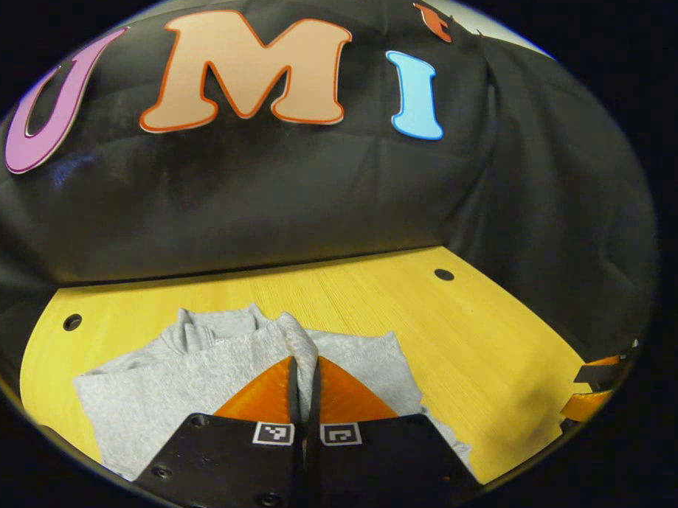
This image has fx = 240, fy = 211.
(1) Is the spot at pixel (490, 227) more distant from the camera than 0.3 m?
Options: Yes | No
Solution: Yes
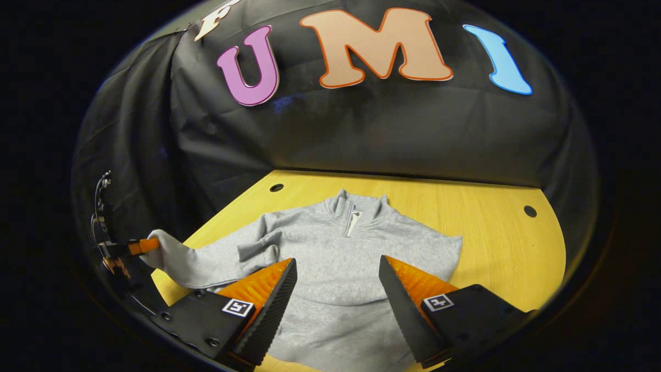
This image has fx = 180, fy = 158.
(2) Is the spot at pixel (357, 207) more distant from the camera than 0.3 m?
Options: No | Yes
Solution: Yes
